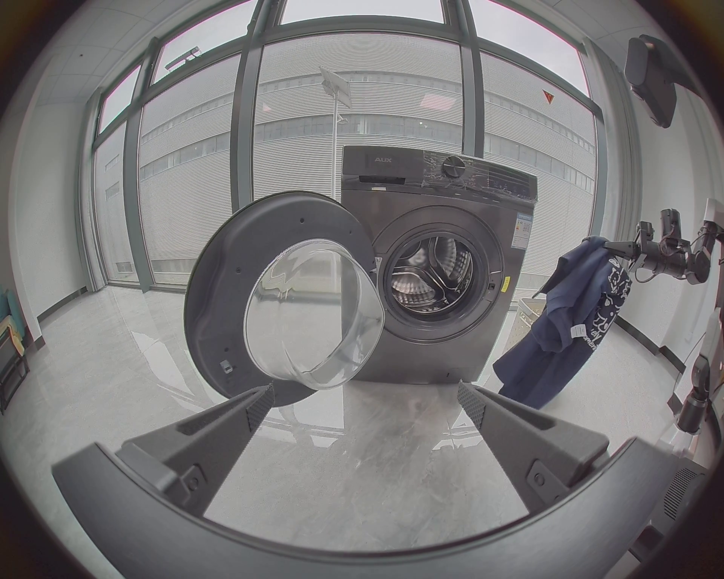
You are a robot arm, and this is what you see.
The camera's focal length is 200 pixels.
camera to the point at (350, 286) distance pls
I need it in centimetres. 42.7 centimetres
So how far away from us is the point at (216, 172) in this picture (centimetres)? 107.4 centimetres
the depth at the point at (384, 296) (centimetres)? 60.7 centimetres
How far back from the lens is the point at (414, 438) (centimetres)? 53.4 centimetres
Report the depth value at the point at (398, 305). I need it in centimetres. 61.9 centimetres
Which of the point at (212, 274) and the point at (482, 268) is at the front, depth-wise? the point at (212, 274)
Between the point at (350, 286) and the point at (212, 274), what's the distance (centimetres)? 27.1 centimetres
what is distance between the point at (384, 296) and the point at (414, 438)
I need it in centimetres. 48.7 centimetres
